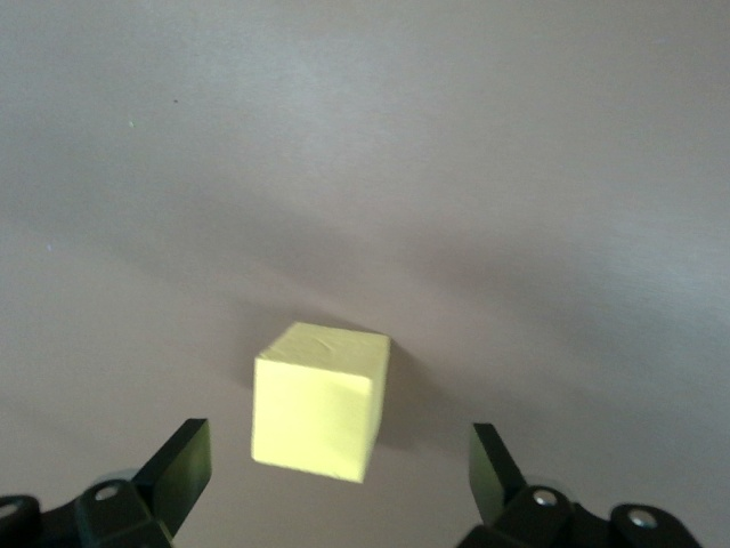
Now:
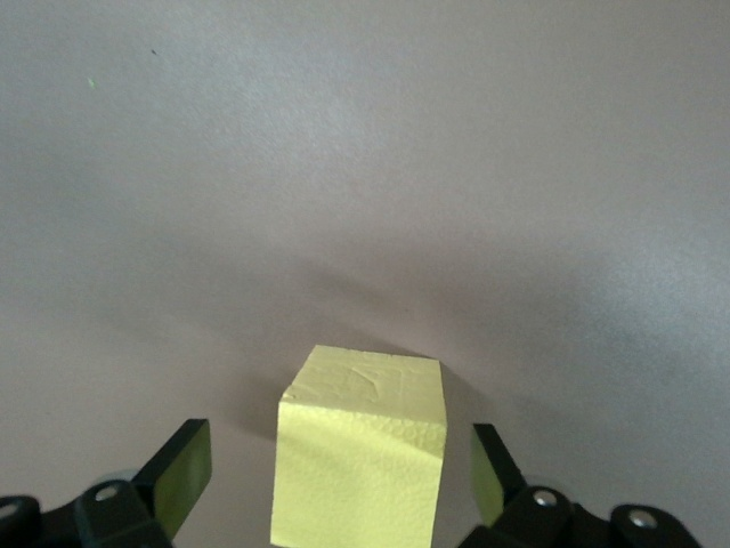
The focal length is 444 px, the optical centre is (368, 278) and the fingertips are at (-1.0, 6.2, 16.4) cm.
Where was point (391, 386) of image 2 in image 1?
[342, 352]
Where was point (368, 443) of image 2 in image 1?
[318, 389]
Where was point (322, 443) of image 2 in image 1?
[285, 389]
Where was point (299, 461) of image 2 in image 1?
[270, 401]
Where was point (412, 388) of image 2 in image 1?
[358, 354]
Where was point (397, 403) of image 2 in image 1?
[342, 363]
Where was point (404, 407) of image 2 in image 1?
[346, 366]
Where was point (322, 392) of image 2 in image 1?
[289, 353]
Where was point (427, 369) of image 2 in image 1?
[376, 342]
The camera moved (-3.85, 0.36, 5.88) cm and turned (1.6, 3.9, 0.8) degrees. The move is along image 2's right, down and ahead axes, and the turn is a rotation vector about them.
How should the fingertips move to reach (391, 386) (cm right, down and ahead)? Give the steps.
In image 1: (342, 352)
Lens distortion: small
Corrected for the turn = (342, 352) rotated by (-1.6, -3.9, -0.8) degrees = (312, 366)
Shift in x = 312 - 391 = -79 px
Pixels from centre = 312 - 368 = -56 px
Depth = (focal length × move right - pixels from centre × move ahead) / shift = (444 × (-3.85) - (-56) × 5.88) / (-79) = (-1709.4 - (-329.28)) / (-79) = -1380.12 / (-79) = 17.5 cm
Right of the camera = (x - centre x) × depth / focal length = (391 - 368) × 17.5 / 444 = 0.9 cm
Down from the camera = (y - centre y) × depth / focal length = (386 - 278) × 17.5 / 444 = 4.3 cm
Offset = (right, down, depth) - fingertips = (0.9, 4.3, 17.5) - (-1.0, 6.2, 16.4) = (1.9, -1.9, 1.1) cm
Between the fingers? no
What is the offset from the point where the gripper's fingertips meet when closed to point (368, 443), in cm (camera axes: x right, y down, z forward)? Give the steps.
In image 1: (318, 389)
Lens distortion: small
Corrected for the turn = (318, 389) rotated by (-1.6, -3.9, -0.8) degrees = (288, 404)
Shift in x = 288 - 368 = -80 px
Pixels from centre = 288 - 368 = -80 px
Depth = (focal length × move right - pixels from centre × move ahead) / shift = (444 × (-3.85) - (-80) × 5.88) / (-80) = (-1709.4 - (-470.4)) / (-80) = -1239 / (-80) = 15.5 cm
Right of the camera = (x - centre x) × depth / focal length = (368 - 368) × 15.5 / 444 = 0.0 cm
Down from the camera = (y - centre y) × depth / focal length = (443 - 278) × 15.5 / 444 = 5.8 cm
Offset = (right, down, depth) - fingertips = (0.0, 5.8, 15.5) - (-1.0, 6.2, 16.4) = (1.0, -0.4, -0.9) cm
Between the fingers? yes
